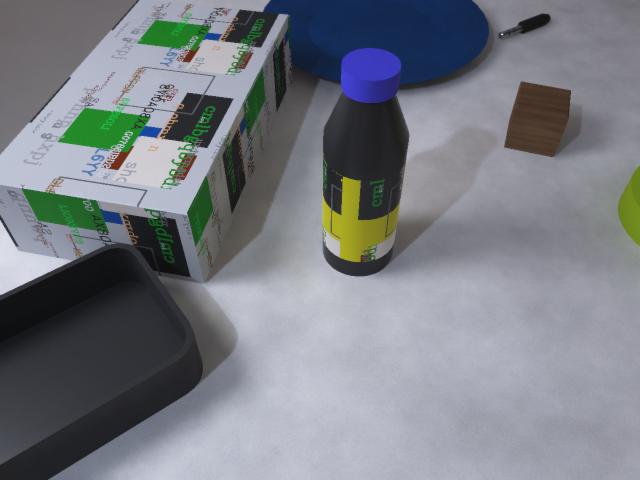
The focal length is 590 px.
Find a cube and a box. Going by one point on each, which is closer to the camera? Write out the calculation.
Cube: at (538, 119), depth ≈ 44.4 cm
Box: at (151, 138), depth ≈ 37.6 cm
Depths: 37.6 < 44.4
Closer: box
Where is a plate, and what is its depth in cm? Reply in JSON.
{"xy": [388, 26], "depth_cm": 59.3}
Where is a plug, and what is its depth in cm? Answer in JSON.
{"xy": [527, 25], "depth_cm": 58.3}
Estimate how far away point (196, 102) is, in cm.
40.2
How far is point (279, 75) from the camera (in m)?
0.48
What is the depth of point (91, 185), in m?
0.35
